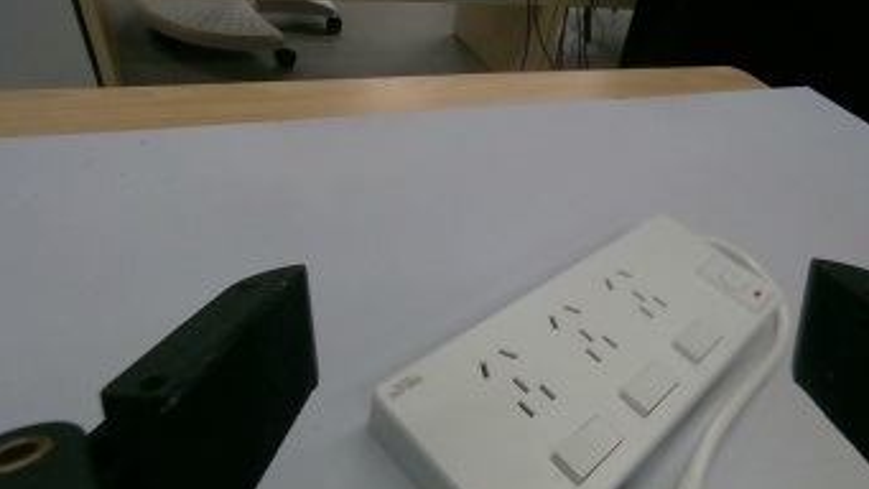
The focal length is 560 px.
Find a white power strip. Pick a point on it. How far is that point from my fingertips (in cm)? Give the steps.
Where the fingertips would meet: at (544, 291), depth ≈ 11.4 cm
White power strip: at (521, 421), depth ≈ 21.1 cm
Ahead = object depth - fingertip depth = 21.1 - 11.4 = 9.7 cm
Right of the fingertips ≈ -0.1 cm
Down from the fingertips ≈ 5.6 cm
Straight-line distance = sqrt(ahead^2 + right^2 + down^2) = sqrt(9.7^2 + (-0.1)^2 + 5.6^2) = 11.2 cm
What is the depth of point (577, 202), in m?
0.376
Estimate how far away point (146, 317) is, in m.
0.241
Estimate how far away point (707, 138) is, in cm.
49.4
